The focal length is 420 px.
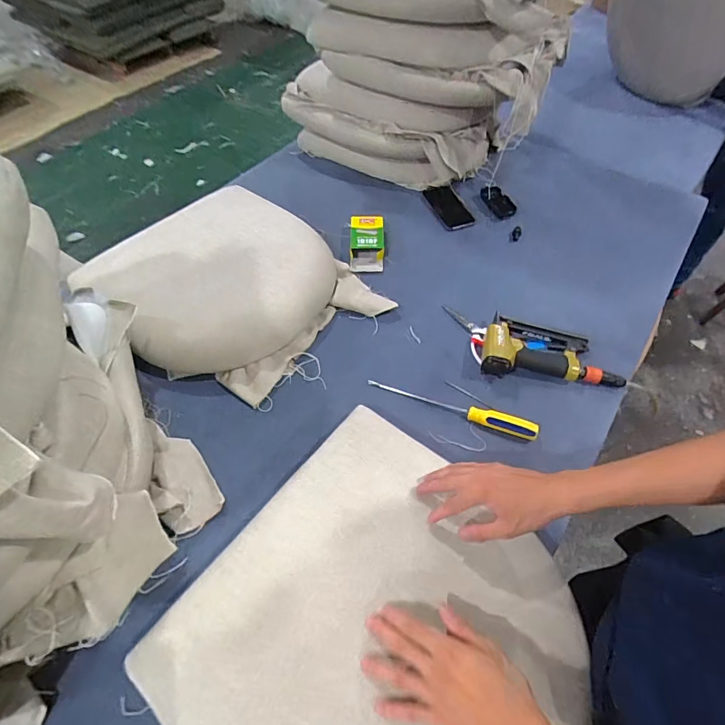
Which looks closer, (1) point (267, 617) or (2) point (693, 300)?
(1) point (267, 617)

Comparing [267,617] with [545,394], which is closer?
[267,617]

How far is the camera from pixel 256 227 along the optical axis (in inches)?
35.58

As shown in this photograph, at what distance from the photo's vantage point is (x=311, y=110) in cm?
110.7

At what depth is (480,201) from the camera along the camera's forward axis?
3.435 feet

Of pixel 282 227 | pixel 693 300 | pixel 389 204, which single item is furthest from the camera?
pixel 693 300

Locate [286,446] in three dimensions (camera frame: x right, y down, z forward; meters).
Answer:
(-0.127, 0.141, 0.702)

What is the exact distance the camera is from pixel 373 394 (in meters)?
0.748

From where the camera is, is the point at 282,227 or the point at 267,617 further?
the point at 282,227

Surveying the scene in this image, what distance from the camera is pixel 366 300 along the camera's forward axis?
0.856 metres

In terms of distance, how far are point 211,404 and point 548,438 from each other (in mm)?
584

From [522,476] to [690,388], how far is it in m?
1.537

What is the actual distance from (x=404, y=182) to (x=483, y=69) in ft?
1.032

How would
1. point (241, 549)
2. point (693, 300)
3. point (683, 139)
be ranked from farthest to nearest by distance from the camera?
1. point (693, 300)
2. point (683, 139)
3. point (241, 549)

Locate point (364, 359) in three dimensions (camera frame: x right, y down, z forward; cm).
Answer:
(0.5, -0.7, 80.1)

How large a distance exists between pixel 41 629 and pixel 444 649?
432 mm

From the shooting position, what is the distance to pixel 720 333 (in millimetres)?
1711

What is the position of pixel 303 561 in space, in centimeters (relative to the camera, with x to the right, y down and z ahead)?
(-7.5, 25.3, 53.1)

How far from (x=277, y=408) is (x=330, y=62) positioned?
0.854m

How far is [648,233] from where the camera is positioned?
3.445ft

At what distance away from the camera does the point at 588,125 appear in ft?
4.215

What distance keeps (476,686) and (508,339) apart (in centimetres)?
52.1

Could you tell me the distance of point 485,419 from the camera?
0.699 m
